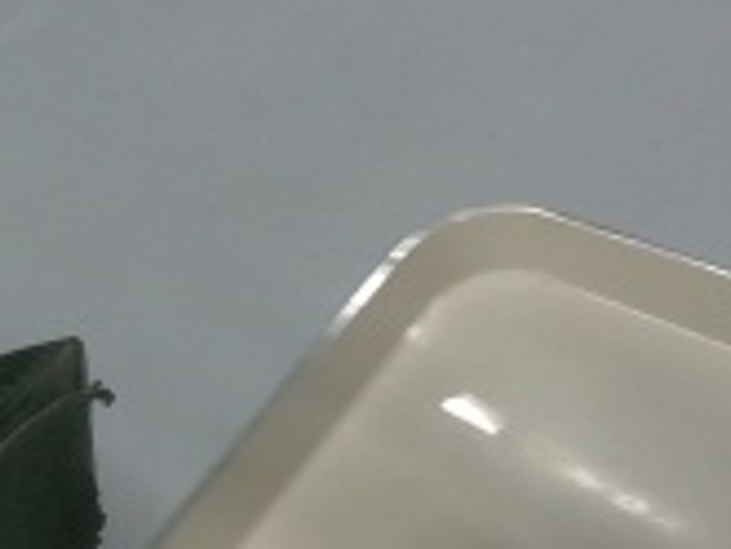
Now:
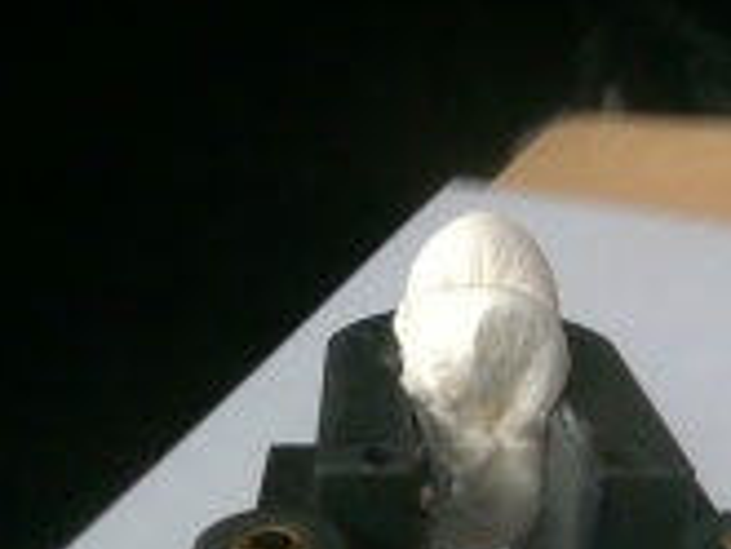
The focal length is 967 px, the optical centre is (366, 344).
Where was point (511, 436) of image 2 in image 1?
moved
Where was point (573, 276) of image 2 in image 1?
out of view
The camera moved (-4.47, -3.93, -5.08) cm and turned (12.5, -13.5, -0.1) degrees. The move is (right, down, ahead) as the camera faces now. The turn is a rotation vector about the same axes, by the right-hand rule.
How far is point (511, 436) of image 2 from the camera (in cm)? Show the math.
Same point in image 1: it moved, so can't triangulate
Estimated depth ≈ 9.1 cm
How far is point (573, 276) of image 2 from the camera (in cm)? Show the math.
Same point in image 1: out of view, so can't triangulate
Estimated depth ≈ 47.7 cm
